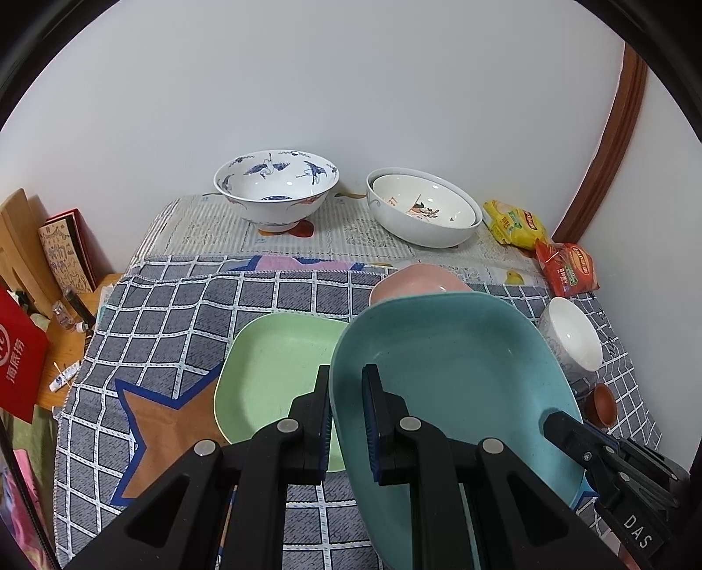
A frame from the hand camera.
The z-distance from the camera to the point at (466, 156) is 44.2 cm.
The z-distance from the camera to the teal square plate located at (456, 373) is 14.4 cm.
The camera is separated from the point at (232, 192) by 36.0 cm.
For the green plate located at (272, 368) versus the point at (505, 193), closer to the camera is the green plate located at (272, 368).
